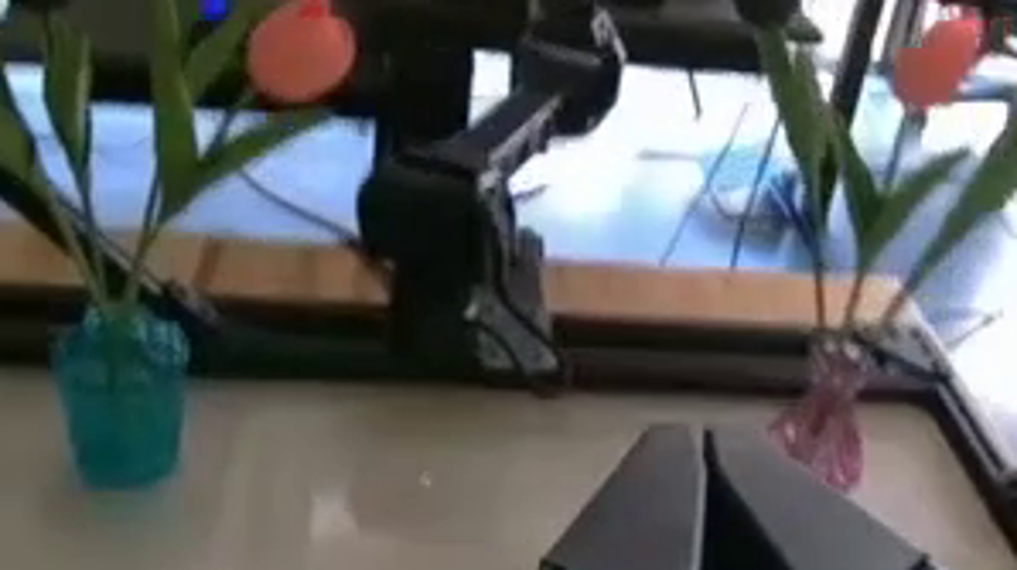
[request] Which is horizontally closer to the image's right edge, the leaf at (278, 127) or the blue vase?
(A) the leaf
(B) the blue vase
[reply] A
[request] If a marble started at the leaf and rolled straight toward the right edge of the photo, would it cross the photo's centre line?
(A) no
(B) yes
[reply] B
[request] Turning the camera which way, right or left, would succeed in moving the blue vase toward the centre of the frame?
(A) left
(B) right
[reply] A
